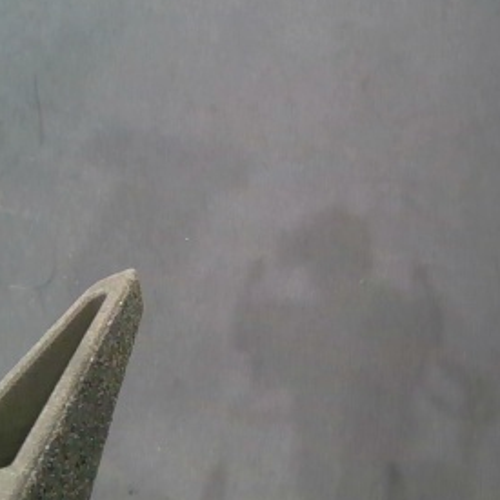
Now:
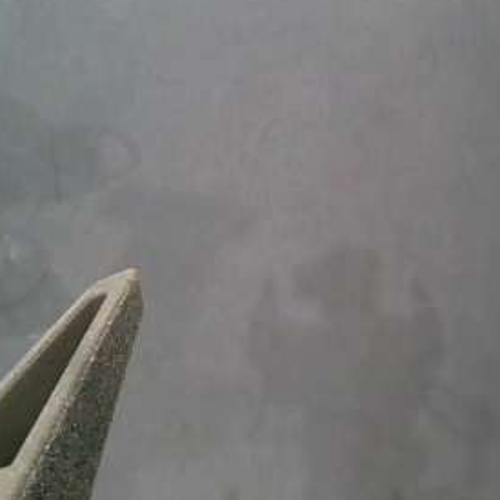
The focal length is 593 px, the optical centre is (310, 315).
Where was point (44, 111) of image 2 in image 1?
[26, 46]
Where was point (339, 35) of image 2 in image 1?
out of view
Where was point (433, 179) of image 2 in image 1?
[441, 128]
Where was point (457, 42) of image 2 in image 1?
out of view
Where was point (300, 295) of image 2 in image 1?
[299, 248]
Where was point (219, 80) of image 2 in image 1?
[215, 17]
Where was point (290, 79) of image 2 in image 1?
[291, 18]
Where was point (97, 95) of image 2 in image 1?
[83, 30]
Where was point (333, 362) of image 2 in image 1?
[333, 319]
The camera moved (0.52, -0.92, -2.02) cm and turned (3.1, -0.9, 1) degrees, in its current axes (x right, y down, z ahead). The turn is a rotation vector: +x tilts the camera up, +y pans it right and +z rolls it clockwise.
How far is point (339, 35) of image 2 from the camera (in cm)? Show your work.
In image 1: out of view, so can't triangulate
Depth ≈ 48.8 cm
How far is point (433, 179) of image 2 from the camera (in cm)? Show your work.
In image 1: (441, 128)
Lens distortion: small
Corrected for the turn = (441, 128) rotated by (-3.1, 0.9, -1) degrees = (446, 160)
Parallax in y = 160 - 179 = -19 px
Pixels from centre = 160 - 315 = -155 px
Depth = (focal length × move down - pixels from centre × move ahead) / parallax = (593 × (-0.92) - (-155) × (-2.02)) / (-19) = (-545.56 - 313.1) / (-19) = -858.66 / (-19) = 45.2 cm
